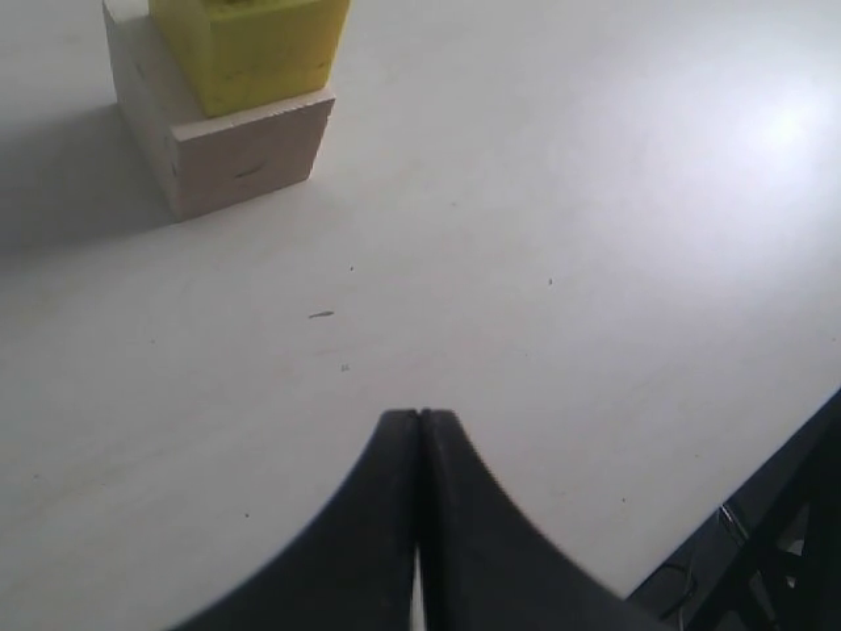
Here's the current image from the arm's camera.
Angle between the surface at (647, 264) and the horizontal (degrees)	0°
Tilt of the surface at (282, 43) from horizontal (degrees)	89°
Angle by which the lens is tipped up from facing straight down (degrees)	27°
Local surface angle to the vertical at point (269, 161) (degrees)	0°
